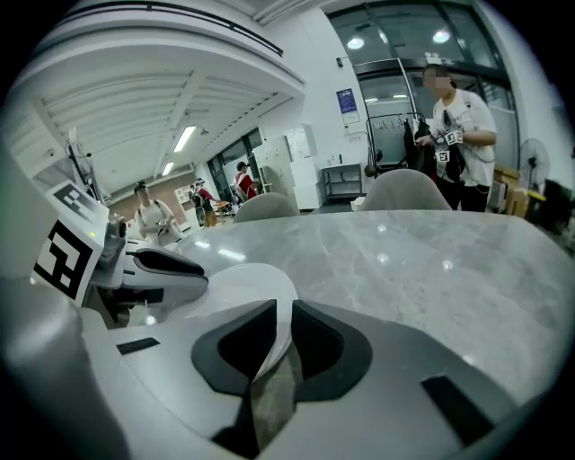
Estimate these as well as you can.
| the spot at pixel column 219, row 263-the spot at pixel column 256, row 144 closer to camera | The spot at pixel column 219, row 263. |
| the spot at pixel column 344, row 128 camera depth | 203 cm. |
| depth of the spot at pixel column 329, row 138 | 228 cm. |
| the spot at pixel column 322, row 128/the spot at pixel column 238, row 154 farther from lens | The spot at pixel column 238, row 154. |
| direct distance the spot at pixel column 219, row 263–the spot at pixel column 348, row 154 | 290 cm. |
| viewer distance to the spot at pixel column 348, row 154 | 225 cm. |
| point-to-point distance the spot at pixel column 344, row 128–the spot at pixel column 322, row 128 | 44 cm. |
